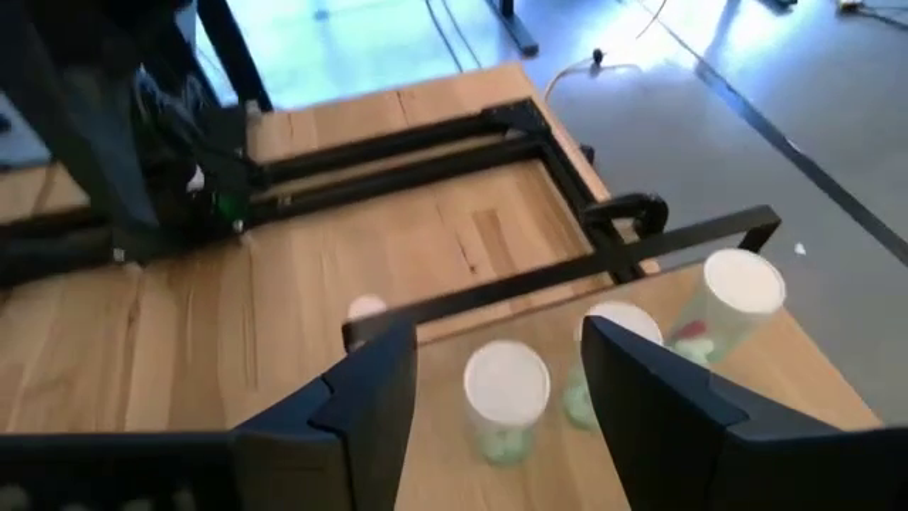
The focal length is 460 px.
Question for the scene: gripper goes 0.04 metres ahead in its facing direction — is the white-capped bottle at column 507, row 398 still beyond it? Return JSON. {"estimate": false}
